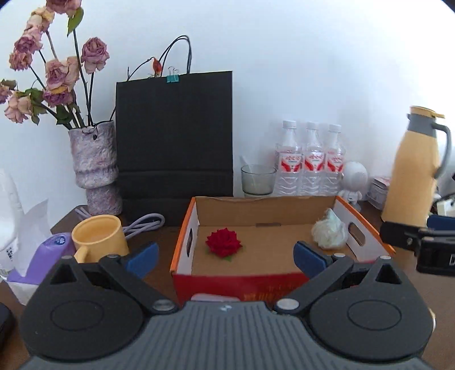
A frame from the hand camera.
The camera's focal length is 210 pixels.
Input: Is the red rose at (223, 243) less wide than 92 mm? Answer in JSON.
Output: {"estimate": true}
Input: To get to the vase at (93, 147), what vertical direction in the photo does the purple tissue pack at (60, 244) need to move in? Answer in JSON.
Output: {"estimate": "up"}
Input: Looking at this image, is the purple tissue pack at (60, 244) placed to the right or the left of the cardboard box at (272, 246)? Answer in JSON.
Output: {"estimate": "left"}
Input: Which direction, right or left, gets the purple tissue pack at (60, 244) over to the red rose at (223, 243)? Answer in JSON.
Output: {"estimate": "right"}
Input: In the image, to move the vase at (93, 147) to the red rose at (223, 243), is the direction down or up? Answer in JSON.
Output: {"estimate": "down"}
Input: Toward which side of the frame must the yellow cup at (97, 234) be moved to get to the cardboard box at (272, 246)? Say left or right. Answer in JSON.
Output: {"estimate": "right"}
